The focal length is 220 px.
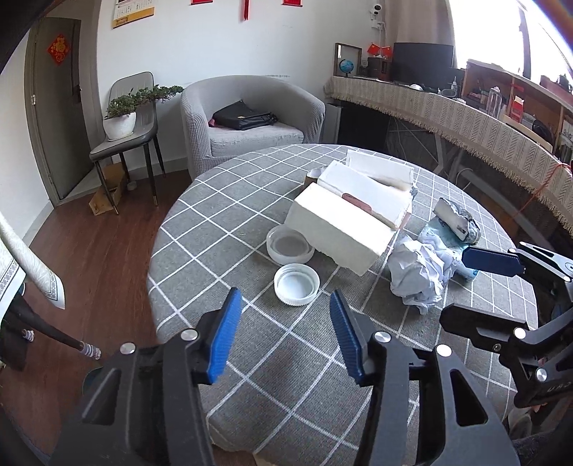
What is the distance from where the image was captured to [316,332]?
0.128 m

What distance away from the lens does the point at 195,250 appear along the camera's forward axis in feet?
0.577

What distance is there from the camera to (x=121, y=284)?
0.716 metres

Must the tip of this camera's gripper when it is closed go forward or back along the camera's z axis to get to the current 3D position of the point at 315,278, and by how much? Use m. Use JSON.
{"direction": "forward", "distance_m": 0.024}

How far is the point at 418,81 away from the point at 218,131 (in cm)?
135.8

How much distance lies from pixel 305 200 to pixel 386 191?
67 mm

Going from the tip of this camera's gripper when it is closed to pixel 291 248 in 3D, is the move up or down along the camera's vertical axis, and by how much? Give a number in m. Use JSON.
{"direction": "up", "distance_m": 0.026}

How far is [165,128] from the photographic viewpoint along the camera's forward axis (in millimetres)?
1224

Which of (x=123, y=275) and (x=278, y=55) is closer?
(x=123, y=275)

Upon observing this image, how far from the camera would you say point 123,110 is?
29.93 inches

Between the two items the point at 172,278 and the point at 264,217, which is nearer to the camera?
the point at 172,278

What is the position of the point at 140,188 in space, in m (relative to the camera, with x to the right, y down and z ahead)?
(-1.041, -0.353, 1.311)

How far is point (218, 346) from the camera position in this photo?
74 millimetres

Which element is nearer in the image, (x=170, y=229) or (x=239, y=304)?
(x=239, y=304)

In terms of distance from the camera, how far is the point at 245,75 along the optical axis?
1.169m

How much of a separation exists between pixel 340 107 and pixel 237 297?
1.566 m

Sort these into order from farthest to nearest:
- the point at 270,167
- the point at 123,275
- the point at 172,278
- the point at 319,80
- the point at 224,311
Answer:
the point at 319,80 → the point at 123,275 → the point at 270,167 → the point at 172,278 → the point at 224,311

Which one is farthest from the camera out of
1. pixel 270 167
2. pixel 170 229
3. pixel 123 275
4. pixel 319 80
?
pixel 319 80

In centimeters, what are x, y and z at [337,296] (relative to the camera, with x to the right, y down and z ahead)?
(2.7, 3.1, 11.0)

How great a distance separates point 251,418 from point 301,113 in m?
1.202

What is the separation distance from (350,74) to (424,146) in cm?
77.7

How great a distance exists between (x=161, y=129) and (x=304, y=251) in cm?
155.2

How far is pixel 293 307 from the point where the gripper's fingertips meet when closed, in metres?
0.018

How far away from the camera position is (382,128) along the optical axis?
4.738ft

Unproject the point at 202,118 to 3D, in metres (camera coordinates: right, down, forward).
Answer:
(-0.342, -0.493, 0.770)

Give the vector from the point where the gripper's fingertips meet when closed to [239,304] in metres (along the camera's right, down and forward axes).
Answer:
(-0.024, 0.002, -0.017)

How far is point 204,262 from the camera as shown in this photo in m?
0.167
